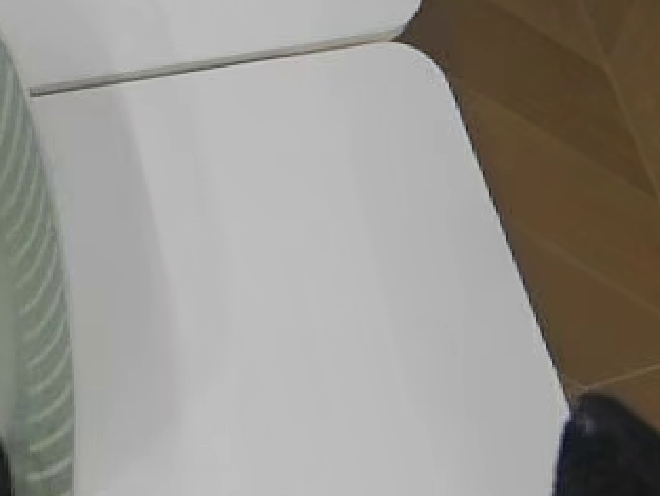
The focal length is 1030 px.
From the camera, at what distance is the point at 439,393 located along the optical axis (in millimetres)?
456

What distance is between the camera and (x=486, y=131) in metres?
1.303

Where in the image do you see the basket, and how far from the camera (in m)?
[34,231], 0.372 m

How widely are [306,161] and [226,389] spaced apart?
0.365 ft

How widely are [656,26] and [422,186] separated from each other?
41.81 inches

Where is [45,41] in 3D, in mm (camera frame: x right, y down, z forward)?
(-127, -92, 455)

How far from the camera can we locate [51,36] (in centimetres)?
45.6

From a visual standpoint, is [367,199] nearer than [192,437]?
No

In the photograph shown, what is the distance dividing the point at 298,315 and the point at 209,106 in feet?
0.340

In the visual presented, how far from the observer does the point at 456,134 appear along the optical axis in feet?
1.632

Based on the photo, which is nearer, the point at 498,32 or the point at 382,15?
the point at 382,15

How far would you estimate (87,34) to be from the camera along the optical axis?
46.1 cm

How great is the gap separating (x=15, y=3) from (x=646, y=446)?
16.21 inches

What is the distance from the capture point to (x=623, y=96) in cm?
137.8

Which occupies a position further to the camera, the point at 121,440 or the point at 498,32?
the point at 498,32

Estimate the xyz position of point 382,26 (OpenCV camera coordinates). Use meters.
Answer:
(0.026, -0.109, 0.505)

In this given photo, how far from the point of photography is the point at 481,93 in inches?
51.92

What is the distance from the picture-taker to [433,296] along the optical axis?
18.45 inches
